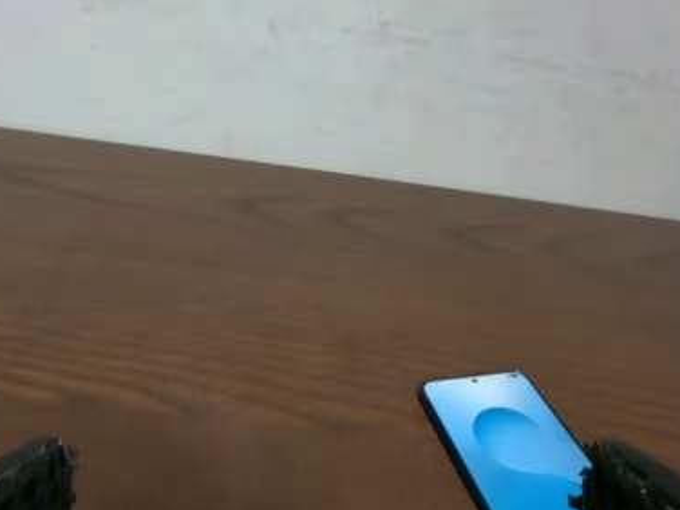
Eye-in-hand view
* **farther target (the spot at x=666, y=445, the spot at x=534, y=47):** spot at x=534, y=47
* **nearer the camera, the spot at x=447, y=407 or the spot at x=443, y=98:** spot at x=447, y=407
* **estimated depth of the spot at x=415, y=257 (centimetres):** 49.4
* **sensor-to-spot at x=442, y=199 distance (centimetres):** 60.4
